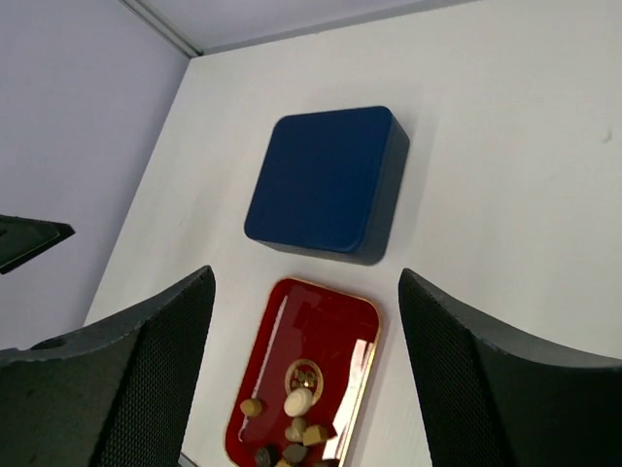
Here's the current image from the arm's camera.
Q: What's the length of the vector from the spot at (394, 51) to the spot at (144, 70)? Give it in metres. Roughly is fine.
A: 0.57
Q: What's the length of the vector from the spot at (216, 138) to the spot at (486, 49)? Give it in metres. Roughly is fine.
A: 0.47
Q: What's the length of the vector from the spot at (85, 257) to the spot at (152, 269)? Give it in metres. Roughly is fine.
A: 0.20
Q: What's the depth of the spot at (152, 269) in this frame? Give it in metres. Roughly is fine.
A: 0.71
Q: From the camera, how far is the spot at (486, 49)? Give it in metres. Roughly is fine.
A: 0.47
